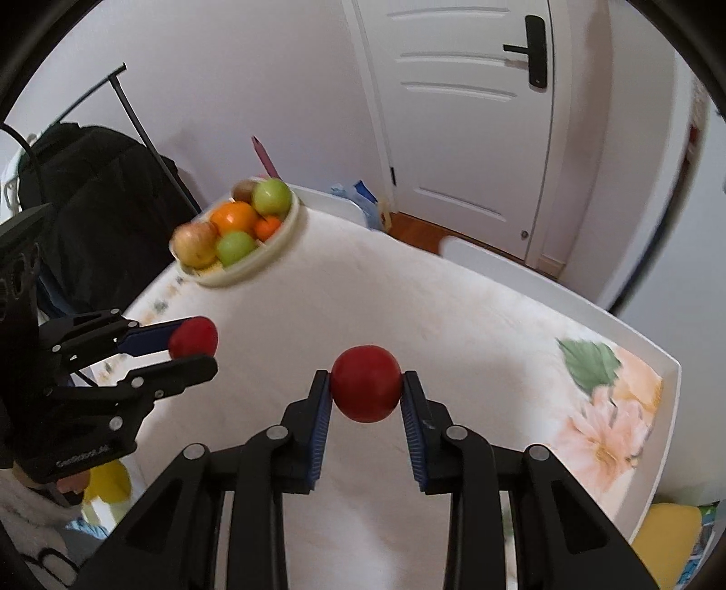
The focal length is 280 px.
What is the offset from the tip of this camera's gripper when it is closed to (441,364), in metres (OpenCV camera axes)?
(0.060, 0.007, 0.084)

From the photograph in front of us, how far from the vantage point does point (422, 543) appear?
0.135 m

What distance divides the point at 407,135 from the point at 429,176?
231 millimetres

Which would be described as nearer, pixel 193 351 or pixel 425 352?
pixel 193 351

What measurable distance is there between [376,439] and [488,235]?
1.272 metres

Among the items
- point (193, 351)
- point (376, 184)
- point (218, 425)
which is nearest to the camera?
point (193, 351)

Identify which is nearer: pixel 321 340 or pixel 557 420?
pixel 557 420

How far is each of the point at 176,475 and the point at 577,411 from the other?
247 mm

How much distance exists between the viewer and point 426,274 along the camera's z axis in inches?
10.54

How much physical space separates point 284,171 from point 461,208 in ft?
2.689

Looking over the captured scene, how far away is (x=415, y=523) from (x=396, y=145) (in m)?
1.378

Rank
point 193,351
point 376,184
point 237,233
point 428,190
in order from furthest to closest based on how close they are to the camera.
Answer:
1. point 376,184
2. point 428,190
3. point 237,233
4. point 193,351

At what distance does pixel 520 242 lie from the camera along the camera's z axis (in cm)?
110.6

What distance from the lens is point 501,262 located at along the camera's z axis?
0.720ft

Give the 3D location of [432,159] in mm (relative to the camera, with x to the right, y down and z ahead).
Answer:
(309, -677, 1103)

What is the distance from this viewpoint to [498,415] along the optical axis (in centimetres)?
17.9

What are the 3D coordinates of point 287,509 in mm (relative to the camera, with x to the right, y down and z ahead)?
(-58, 151, 164)

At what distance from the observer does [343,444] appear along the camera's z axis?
19.1 centimetres

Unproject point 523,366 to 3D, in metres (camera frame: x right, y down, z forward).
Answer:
(0.128, 0.046, 0.195)

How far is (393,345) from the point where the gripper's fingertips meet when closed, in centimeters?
10.6

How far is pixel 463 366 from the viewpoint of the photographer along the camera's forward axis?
208 millimetres

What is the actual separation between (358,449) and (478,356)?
0.119 meters

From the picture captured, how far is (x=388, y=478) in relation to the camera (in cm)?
17.0

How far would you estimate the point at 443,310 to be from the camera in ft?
0.791

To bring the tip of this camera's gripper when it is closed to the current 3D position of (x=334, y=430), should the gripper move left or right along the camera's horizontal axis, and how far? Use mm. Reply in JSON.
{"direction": "left", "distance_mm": 24}

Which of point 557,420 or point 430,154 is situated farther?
point 430,154

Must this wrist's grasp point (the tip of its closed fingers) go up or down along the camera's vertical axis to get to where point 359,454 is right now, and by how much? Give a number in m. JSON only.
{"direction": "down", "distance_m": 0.070}
